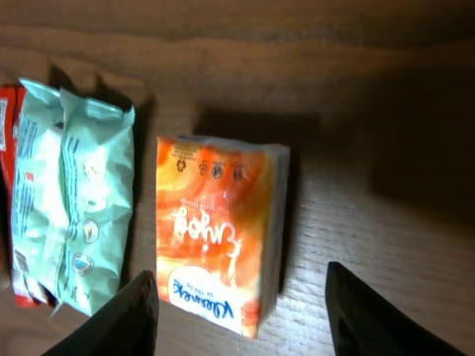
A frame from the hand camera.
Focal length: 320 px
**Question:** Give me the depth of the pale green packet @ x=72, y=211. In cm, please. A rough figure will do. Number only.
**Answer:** 17

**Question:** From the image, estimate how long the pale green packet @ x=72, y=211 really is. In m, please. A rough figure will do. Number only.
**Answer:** 0.11

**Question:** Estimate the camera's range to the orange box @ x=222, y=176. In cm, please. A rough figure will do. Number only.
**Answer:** 11

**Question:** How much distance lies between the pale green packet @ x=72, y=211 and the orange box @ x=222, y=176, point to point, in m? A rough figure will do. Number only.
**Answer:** 0.10

